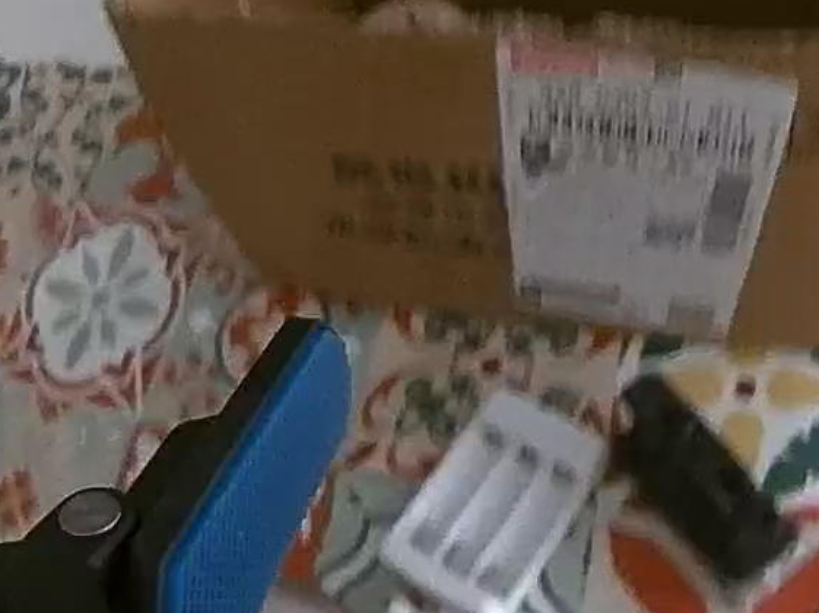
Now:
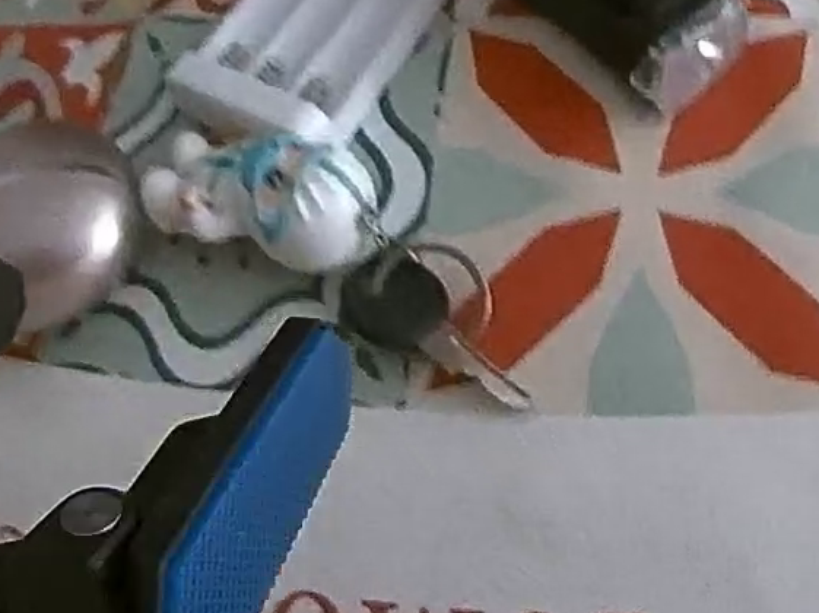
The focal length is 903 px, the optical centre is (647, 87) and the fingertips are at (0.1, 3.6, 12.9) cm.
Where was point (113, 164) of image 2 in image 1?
out of view
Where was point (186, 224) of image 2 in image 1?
out of view
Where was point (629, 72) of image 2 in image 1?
[725, 581]
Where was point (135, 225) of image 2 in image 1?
out of view
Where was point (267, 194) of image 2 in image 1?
out of view
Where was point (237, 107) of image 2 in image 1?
[436, 591]
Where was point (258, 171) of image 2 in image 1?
out of view
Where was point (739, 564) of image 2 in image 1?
out of view
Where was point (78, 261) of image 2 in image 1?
out of view
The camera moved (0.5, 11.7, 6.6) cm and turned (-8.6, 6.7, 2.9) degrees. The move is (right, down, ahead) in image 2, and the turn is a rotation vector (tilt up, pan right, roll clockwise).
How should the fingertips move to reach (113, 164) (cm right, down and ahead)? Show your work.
Match in image 1: out of view, so can't triangulate
Depth ≈ 17.5 cm
Right of the camera ≈ -11.9 cm
Down from the camera ≈ 1.7 cm
Offset = (right, down, depth) − fingertips = (-11.9, 1.7, 17.5) − (0.1, 3.6, 12.9) = (-12.0, -1.9, 4.6) cm
Between the fingers? no
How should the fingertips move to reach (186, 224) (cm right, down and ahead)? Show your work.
Match in image 1: out of view, so can't triangulate
Depth ≈ 16.6 cm
Right of the camera ≈ -9.4 cm
Down from the camera ≈ 2.8 cm
Offset = (right, down, depth) − fingertips = (-9.4, 2.8, 16.6) − (0.1, 3.6, 12.9) = (-9.5, -0.8, 3.7) cm
Between the fingers? no
